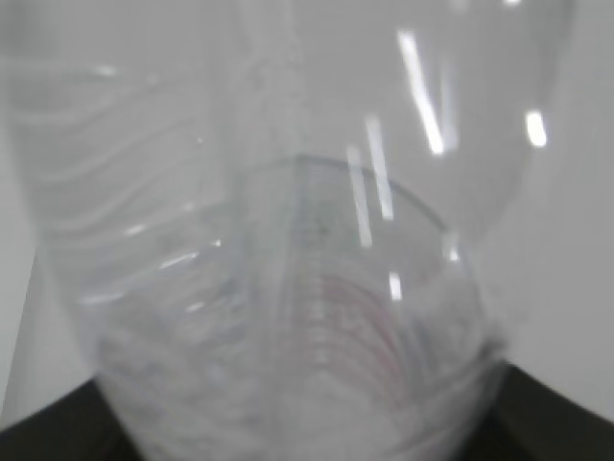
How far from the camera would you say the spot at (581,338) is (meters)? Roughly 0.326 meters.
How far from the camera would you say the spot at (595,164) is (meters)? Roughly 0.357 meters.
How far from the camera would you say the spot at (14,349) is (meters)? Roughly 0.431 meters.
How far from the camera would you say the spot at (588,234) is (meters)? Roughly 0.344 meters.
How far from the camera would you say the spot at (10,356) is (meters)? Roughly 0.427 meters.
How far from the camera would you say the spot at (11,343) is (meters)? Roughly 0.429 meters.
